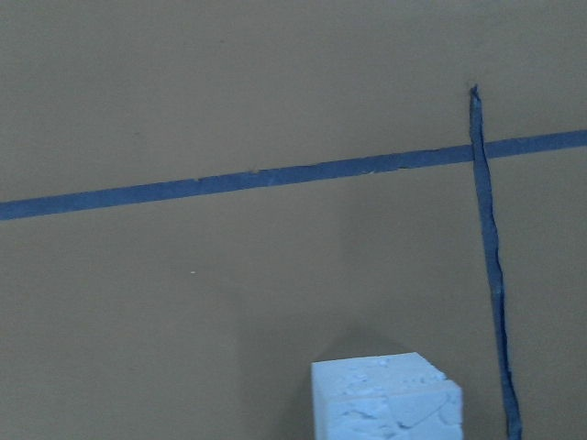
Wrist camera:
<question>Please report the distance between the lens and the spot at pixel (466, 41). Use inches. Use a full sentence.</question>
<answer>Along the camera's viewing axis, the spot at pixel (466, 41) is 10 in out.</answer>
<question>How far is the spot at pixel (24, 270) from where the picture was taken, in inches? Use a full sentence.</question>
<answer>The range from the camera to the spot at pixel (24, 270) is 9 in.</answer>
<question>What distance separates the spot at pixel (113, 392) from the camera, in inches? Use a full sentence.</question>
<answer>In camera coordinates, the spot at pixel (113, 392) has a depth of 9 in.</answer>
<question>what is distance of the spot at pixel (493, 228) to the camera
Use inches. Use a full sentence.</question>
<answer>The z-distance from the camera to the spot at pixel (493, 228) is 10 in.</answer>
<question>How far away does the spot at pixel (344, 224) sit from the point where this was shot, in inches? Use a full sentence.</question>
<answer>Seen from the camera, the spot at pixel (344, 224) lies at a depth of 10 in.</answer>
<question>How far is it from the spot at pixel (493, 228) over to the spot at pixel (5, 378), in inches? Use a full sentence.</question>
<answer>The estimated distance from the spot at pixel (5, 378) to the spot at pixel (493, 228) is 12 in.</answer>
